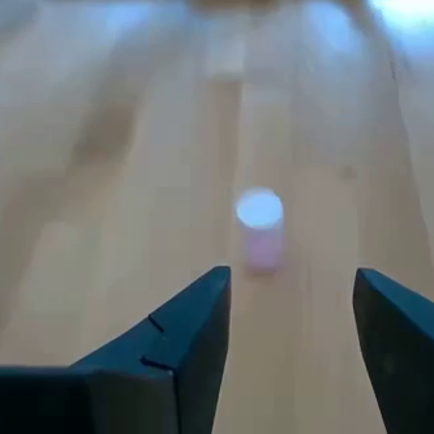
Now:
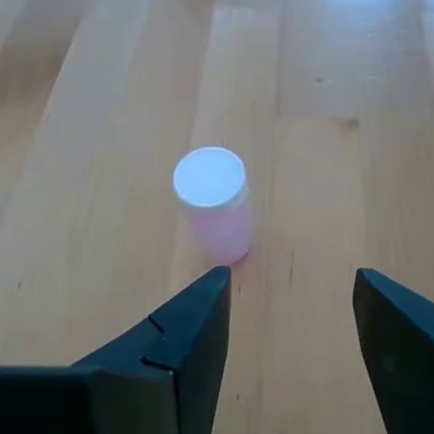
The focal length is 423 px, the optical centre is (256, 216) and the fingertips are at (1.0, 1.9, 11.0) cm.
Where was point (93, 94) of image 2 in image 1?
[157, 152]
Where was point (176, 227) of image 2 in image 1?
[226, 249]
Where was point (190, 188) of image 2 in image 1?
[250, 217]
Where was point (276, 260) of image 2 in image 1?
[298, 275]
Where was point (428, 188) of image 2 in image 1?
[405, 218]
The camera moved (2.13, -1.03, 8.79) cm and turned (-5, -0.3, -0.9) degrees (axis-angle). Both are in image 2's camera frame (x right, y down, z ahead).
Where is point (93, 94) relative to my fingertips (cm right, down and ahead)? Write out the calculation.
In image 1: (157, 152)
Lens distortion: small
Without the rotation = (157, 152) rotated by (5, 0.3, 0.9) degrees = (159, 112)
Shift in x = 159 - 93 = 66 px
Pixels from centre = 159 - 256 = -97 px
Depth = (focal length × move right - pixels from centre × move ahead) / shift = (423 × 2.13 - (-97) × 8.79) / 66 = (900.99 - (-852.63)) / 66 = 1753.62 / 66 = 26.6 cm
Right of the camera = (x - centre x) × depth / focal length = (93 - 256) × 26.6 / 423 = -10.3 cm
Down from the camera = (y - centre y) × depth / focal length = (94 - 216) × 26.6 / 423 = -7.7 cm
Offset = (right, down, depth) - fingertips = (-10.3, -7.7, 26.6) - (1.0, 1.9, 11.0) = (-11.3, -9.6, 15.6) cm
If I closed now, would that point be between the fingertips? no
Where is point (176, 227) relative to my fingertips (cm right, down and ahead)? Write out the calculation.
In image 1: (226, 249)
Lens distortion: small
Without the rotation = (226, 249) rotated by (5, 0.3, 0.9) degrees = (228, 212)
Shift in x = 228 - 176 = 52 px
Pixels from centre = 228 - 256 = -28 px
Depth = (focal length × move right - pixels from centre × move ahead) / shift = (423 × 2.13 - (-28) × 8.79) / 52 = (900.99 - (-246.12)) / 52 = 1147.11 / 52 = 22.1 cm
Right of the camera = (x - centre x) × depth / focal length = (176 - 256) × 22.1 / 423 = -4.2 cm
Down from the camera = (y - centre y) × depth / focal length = (227 - 216) × 22.1 / 423 = 0.6 cm
Offset = (right, down, depth) - fingertips = (-4.2, 0.6, 22.1) - (1.0, 1.9, 11.0) = (-5.2, -1.3, 11.1) cm
If I closed now, would that point be between the fingertips? no
